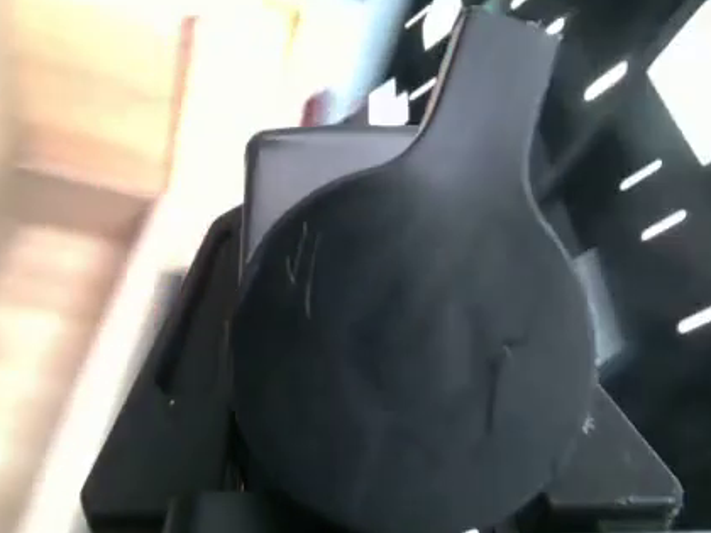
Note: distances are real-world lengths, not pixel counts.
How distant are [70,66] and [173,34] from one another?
0.17 m

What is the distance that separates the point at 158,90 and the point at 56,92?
157 mm

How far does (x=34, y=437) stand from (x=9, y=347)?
146 millimetres

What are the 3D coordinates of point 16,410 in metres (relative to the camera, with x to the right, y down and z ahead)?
(-0.472, 0.201, 0.713)

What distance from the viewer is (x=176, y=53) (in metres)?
0.72

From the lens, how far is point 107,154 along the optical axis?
2.751 ft

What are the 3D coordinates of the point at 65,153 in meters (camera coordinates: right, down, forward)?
(-0.470, -0.184, 0.833)

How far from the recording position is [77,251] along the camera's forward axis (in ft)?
2.96

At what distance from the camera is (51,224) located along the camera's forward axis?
915mm

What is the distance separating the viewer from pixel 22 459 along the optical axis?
682mm

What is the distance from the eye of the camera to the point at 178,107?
30.89 inches

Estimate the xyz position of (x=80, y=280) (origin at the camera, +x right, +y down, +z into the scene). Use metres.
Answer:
(-0.461, 0.023, 0.872)

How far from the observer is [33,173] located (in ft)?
2.75

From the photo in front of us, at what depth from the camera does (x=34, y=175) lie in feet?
2.76

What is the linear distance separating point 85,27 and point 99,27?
0.02 meters

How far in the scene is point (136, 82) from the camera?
75.3cm
